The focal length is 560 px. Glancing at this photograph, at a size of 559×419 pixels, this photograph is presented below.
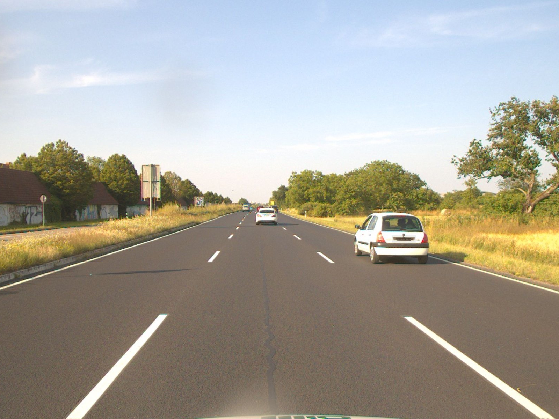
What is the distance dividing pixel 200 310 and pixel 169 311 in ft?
1.55

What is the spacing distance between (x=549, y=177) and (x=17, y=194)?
56.0 meters

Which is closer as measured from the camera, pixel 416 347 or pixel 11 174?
pixel 416 347

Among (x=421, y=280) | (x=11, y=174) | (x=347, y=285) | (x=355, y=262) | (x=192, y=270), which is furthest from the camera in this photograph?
(x=11, y=174)

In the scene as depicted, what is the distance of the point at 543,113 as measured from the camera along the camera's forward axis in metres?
36.2

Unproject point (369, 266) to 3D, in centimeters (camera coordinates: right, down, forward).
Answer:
(243, 147, 1526)

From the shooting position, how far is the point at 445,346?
6401 millimetres

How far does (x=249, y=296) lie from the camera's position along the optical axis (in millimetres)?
9979

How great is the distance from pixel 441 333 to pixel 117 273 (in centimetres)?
850

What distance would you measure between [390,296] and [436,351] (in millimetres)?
3863

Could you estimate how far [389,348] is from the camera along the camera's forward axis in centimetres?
631

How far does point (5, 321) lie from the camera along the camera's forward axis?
7.64m

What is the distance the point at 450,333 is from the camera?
7.11 meters

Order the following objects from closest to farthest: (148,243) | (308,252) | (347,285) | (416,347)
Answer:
(416,347), (347,285), (308,252), (148,243)

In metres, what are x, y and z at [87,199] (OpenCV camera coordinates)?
(-26.89, -1.34, 78.95)

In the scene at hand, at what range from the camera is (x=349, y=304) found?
9038mm

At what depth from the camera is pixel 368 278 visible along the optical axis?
12524 millimetres

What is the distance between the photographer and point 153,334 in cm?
696

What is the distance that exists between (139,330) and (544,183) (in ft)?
106

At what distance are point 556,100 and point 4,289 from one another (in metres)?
35.8

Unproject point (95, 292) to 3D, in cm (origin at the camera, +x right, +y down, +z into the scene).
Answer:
(-336, 144, 1032)

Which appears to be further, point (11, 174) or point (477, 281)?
point (11, 174)

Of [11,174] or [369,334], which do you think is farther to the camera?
[11,174]
